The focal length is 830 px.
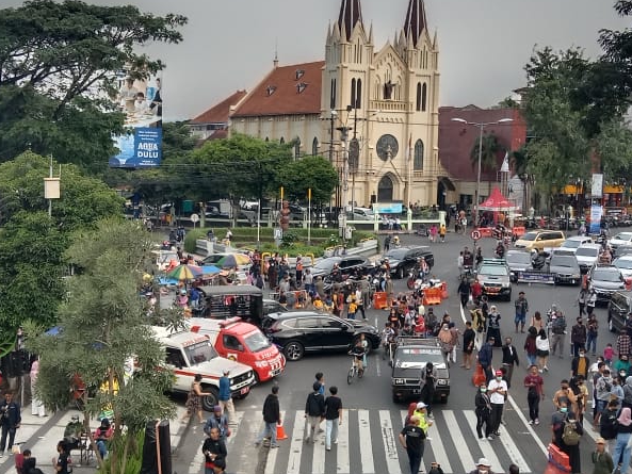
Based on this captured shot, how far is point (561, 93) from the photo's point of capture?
6617cm

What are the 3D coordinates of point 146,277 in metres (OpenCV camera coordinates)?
(-3.50, 0.84, 17.04)

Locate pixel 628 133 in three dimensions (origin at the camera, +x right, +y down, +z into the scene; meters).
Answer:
(28.61, -9.49, 77.20)

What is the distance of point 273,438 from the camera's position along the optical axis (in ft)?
59.7

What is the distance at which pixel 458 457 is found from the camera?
17338 millimetres

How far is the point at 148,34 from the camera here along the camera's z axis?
4562 cm

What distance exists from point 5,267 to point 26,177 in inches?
116

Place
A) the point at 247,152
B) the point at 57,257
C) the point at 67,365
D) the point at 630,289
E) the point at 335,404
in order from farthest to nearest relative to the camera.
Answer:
the point at 247,152 > the point at 630,289 > the point at 57,257 > the point at 335,404 > the point at 67,365

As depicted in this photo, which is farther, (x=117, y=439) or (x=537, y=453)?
(x=537, y=453)

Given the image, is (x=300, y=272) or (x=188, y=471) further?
(x=300, y=272)

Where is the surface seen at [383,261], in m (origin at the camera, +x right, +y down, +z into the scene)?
(3.19, 1.17, 39.83)

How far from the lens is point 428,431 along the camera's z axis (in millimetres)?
19012

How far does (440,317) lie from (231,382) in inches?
533

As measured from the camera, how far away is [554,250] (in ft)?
137

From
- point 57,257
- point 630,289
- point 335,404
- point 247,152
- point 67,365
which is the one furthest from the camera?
point 247,152

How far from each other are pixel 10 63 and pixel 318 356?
26990mm

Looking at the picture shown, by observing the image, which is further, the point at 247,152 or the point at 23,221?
the point at 247,152

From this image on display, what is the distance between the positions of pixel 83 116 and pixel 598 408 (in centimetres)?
3348

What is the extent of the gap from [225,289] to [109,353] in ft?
51.8

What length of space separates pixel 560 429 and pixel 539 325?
8470 millimetres

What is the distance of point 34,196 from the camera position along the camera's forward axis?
23.6 metres

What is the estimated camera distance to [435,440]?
1844cm

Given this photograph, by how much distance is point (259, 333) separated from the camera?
23592 millimetres
